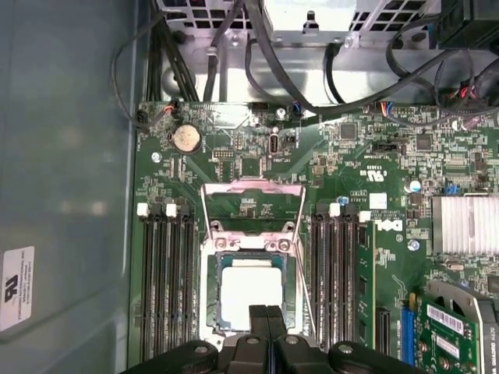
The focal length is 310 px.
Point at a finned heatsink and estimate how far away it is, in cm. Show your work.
Location: (465, 220)
Edge pixels: (465, 196), (465, 254)
Size in the image = 254 − 196 = 58 px
Physical size ≈ 4.2 cm
Depth = focal length × physical size / size in the image = 310 × 4.2 / 58 = 22.4 cm
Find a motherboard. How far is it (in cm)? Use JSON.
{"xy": [330, 220], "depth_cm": 22.4}
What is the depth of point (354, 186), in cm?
23.3
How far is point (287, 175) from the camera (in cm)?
23.5
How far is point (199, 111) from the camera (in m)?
0.239
